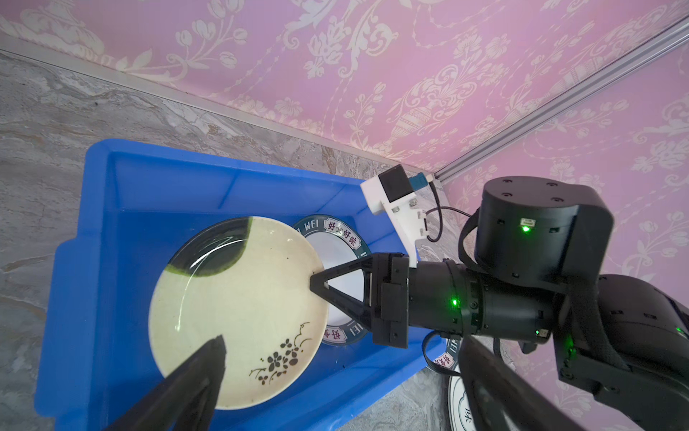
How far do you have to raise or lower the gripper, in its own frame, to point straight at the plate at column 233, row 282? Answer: down by 2.8 inches
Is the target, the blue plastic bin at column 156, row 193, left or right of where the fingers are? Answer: left
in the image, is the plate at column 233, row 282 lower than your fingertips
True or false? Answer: false
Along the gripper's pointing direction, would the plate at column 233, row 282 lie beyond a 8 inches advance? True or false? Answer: false
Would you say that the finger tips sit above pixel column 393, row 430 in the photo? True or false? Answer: true
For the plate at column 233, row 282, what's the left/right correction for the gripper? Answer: left by 4.0 inches
